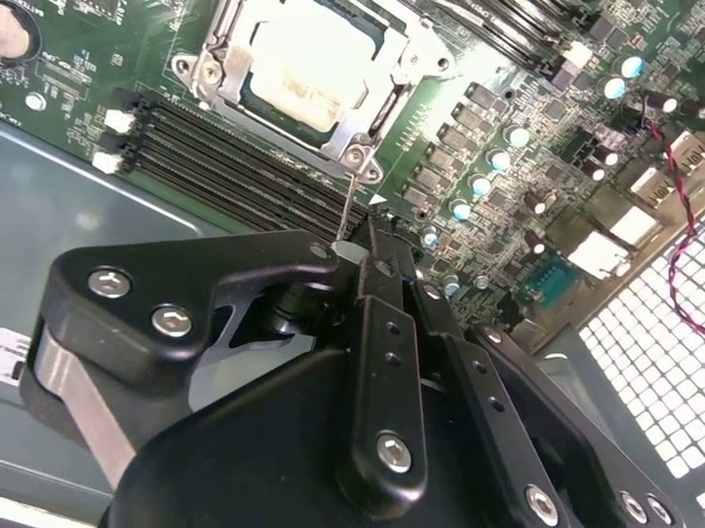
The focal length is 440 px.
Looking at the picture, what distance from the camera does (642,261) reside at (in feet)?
0.62

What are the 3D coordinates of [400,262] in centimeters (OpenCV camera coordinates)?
(1.5, 0.0, 13.6)

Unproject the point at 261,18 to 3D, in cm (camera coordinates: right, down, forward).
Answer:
(-3.4, -9.5, 16.8)

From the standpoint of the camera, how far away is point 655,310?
17.4 cm

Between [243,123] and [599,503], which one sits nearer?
[599,503]

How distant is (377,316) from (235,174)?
0.451 ft

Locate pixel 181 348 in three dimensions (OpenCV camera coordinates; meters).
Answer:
(-0.026, 0.013, 0.066)

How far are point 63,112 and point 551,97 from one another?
0.22 metres

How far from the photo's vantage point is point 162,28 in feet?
0.58

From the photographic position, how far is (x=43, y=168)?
198 mm

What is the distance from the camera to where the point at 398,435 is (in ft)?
0.21

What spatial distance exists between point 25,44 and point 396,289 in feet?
0.60

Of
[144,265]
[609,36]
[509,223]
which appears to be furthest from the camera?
[509,223]

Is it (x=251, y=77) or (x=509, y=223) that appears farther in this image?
(x=509, y=223)

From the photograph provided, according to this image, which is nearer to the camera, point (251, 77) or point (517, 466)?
point (517, 466)

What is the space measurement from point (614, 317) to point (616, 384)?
0.03m

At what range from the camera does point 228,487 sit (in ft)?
0.18

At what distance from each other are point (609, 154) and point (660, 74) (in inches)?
1.49

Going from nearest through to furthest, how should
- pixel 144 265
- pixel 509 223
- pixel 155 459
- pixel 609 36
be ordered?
pixel 155 459 → pixel 144 265 → pixel 609 36 → pixel 509 223

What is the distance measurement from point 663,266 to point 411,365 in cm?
15.5

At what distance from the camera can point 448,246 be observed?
225 millimetres

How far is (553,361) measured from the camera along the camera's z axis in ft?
0.66

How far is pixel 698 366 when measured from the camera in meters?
0.15
